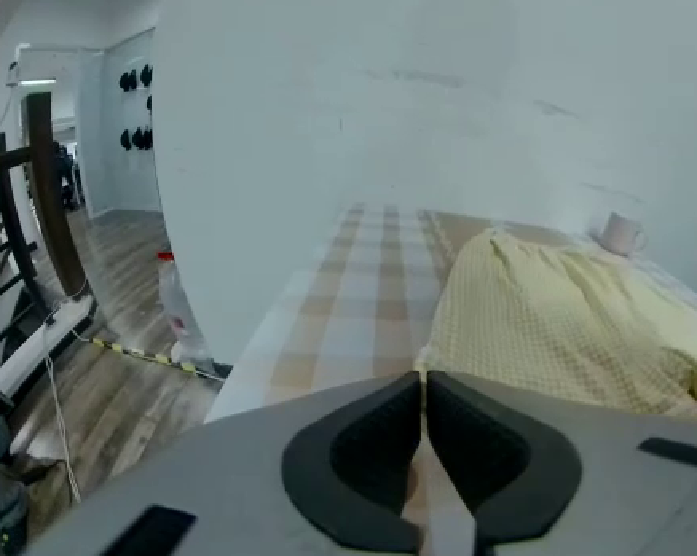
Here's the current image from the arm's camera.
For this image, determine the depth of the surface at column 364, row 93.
41.0 cm
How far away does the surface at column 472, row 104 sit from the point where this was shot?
36.9 cm
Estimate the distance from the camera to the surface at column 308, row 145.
49.0 cm
